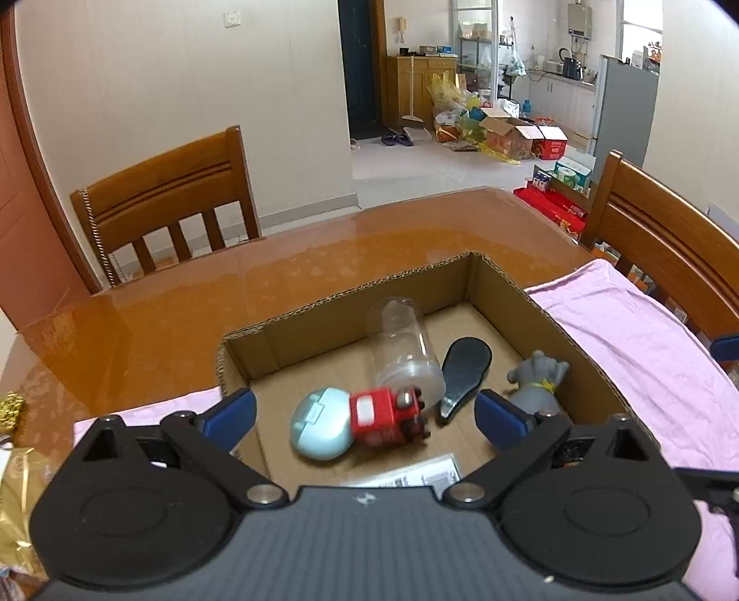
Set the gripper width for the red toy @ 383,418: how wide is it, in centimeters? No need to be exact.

5 centimeters.

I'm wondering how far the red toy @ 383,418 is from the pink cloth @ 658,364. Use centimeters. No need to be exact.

33 centimeters.

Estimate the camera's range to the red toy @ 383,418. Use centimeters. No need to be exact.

22 centimeters.

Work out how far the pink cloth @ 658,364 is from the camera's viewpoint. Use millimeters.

281 millimeters.

